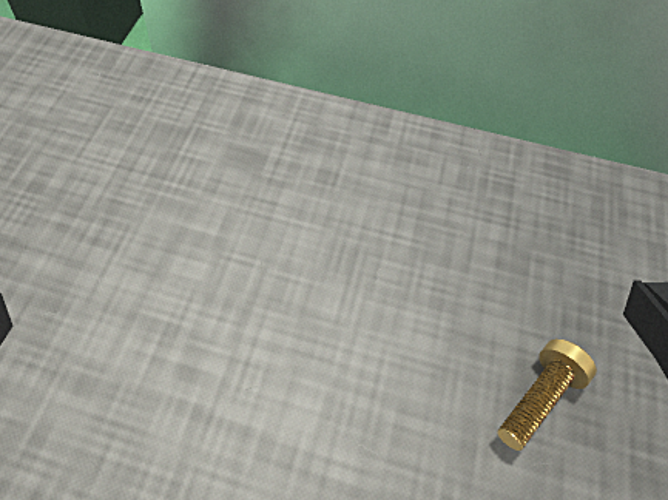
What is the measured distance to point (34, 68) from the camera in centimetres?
28.9

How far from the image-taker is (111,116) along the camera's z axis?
0.277 m

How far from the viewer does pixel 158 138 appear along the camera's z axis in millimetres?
273

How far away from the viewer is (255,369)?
0.222 m

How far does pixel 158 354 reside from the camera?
221mm

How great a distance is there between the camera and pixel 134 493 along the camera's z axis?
197mm

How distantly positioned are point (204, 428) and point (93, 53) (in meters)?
0.205

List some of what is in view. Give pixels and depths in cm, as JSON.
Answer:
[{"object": "bolt", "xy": [548, 389], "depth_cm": 21.4}]

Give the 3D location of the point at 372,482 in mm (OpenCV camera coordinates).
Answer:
(13, 79, 206)

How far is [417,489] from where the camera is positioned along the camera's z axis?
20.6cm

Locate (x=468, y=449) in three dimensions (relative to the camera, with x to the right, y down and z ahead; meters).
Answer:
(0.047, 0.070, 0.215)

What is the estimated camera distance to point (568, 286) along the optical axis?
0.825 feet
